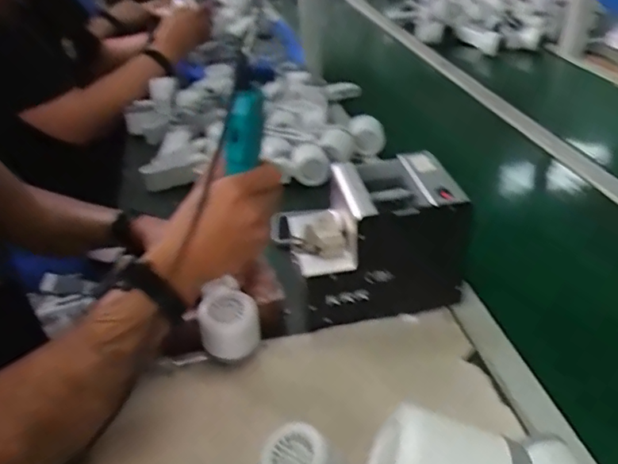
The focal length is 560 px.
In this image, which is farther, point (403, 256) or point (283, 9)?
point (283, 9)

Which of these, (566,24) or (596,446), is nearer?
(596,446)

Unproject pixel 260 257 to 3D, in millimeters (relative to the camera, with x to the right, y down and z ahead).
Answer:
(-53, 28, 616)

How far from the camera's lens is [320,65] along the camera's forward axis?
3.867 feet

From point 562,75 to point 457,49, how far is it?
0.907 ft

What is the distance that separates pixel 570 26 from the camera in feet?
4.14

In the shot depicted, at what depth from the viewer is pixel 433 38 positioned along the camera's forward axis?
1.41 meters

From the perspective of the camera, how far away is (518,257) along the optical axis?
772mm

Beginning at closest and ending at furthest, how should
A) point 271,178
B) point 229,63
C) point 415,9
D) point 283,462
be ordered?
point 283,462 → point 271,178 → point 229,63 → point 415,9

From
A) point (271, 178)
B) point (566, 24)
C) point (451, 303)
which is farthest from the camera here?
point (566, 24)

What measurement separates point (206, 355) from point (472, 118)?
785mm

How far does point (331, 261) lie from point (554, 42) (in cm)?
105.4

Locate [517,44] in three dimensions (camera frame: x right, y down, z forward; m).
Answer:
(0.487, -0.438, 1.311)

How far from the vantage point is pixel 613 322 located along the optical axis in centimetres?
78.3

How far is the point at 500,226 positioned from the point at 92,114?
713 mm

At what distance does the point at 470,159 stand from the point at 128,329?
840mm

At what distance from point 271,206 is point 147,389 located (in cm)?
22.2

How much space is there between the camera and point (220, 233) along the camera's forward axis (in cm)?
46.0

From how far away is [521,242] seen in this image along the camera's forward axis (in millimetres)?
770

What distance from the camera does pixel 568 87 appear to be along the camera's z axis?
1432 mm

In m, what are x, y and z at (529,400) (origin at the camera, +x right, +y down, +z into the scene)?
(0.208, 0.158, 0.530)

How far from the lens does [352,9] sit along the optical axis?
6.587 ft

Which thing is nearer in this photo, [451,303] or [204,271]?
[204,271]
